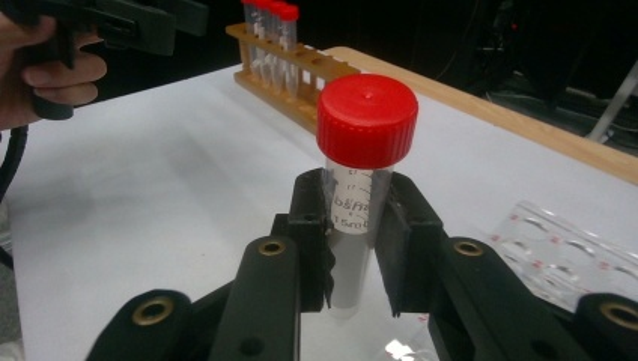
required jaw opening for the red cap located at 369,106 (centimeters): 1.8
